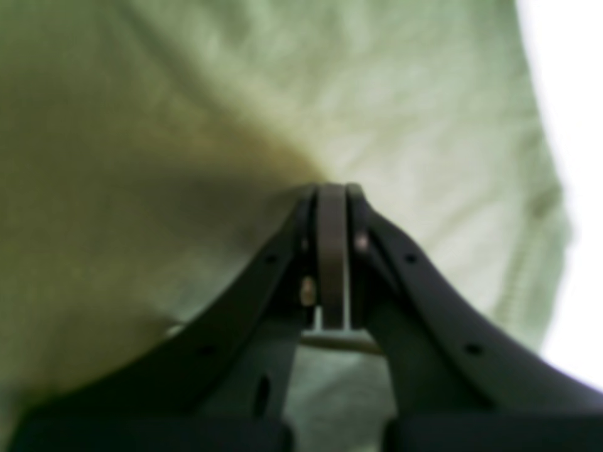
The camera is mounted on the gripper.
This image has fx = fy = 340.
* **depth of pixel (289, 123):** 5 in.
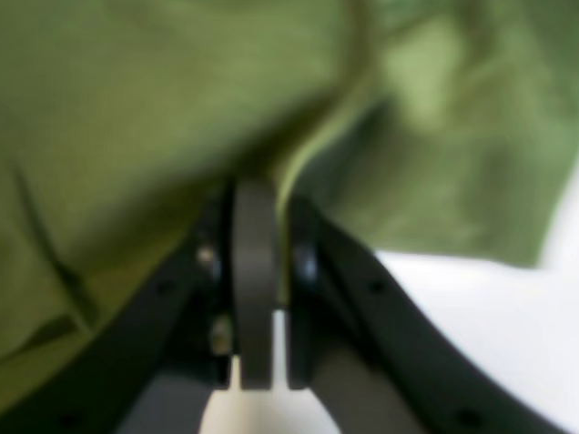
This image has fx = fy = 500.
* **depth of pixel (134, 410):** 2 in.
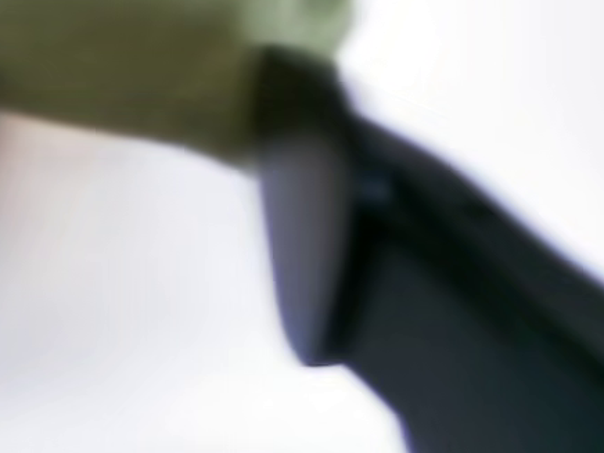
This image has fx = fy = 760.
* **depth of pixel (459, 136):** 8 in.
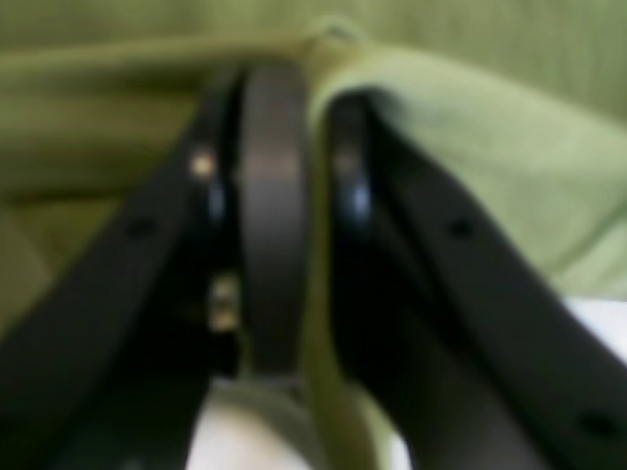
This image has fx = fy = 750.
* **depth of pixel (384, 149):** 4 in.
